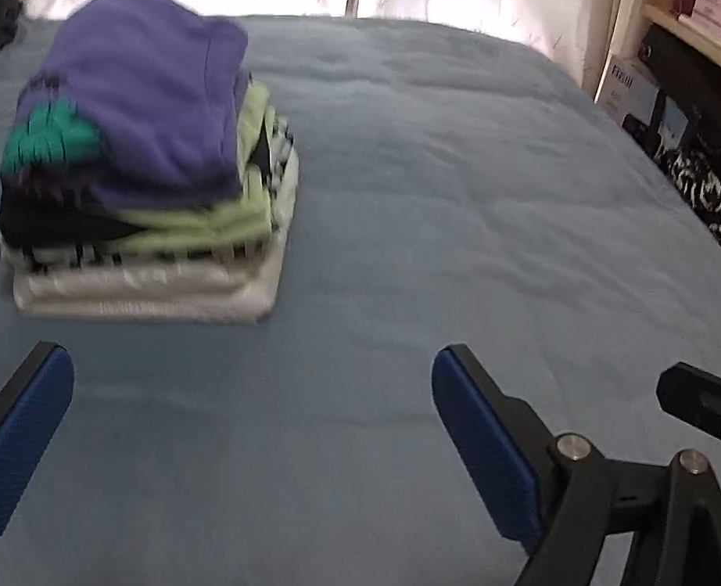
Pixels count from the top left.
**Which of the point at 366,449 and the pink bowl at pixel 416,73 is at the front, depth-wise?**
I can't answer that: there isn't a pink bowl in the photo.

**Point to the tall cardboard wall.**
I can't tell, because I don't see any tall cardboard wall.

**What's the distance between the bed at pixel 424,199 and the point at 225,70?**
~40.8 centimetres.

